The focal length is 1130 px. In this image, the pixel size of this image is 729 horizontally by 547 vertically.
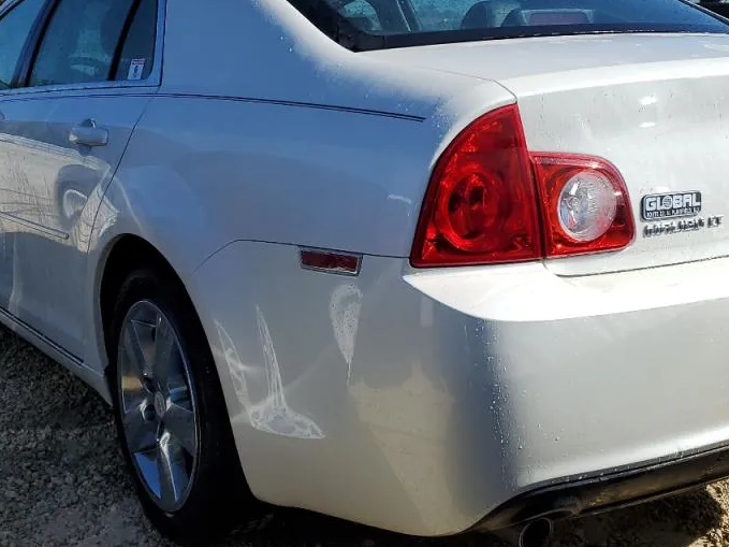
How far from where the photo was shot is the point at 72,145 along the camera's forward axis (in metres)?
3.28

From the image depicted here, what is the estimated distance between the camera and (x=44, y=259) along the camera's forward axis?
11.8ft

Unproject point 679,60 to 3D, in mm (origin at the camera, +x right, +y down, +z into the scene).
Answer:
(643, -435, 2332)

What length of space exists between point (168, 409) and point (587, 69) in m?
1.42

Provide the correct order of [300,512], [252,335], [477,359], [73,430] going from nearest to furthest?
[477,359], [252,335], [300,512], [73,430]

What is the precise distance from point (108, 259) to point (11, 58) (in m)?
1.40

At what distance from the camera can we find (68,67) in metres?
3.62

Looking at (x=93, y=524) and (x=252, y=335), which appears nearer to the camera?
(x=252, y=335)

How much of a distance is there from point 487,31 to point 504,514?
3.73 ft

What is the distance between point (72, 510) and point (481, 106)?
1.86 m

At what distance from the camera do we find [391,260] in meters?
2.12

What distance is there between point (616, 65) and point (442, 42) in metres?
0.45

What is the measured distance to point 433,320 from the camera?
2.05 meters

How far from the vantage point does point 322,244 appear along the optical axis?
7.40ft

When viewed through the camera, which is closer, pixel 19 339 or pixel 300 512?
pixel 300 512

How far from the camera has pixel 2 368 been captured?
14.9 ft

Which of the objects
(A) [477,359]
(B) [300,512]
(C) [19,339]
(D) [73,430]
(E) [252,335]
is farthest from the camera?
(C) [19,339]

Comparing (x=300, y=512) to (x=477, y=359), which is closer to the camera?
(x=477, y=359)

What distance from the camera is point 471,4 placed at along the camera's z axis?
9.85ft

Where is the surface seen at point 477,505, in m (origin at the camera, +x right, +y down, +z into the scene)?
(0.21, 0.43, 2.12)

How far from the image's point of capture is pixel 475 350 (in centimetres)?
202

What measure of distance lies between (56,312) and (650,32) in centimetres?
199

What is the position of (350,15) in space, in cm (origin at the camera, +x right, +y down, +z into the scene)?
(-3, -61, 266)
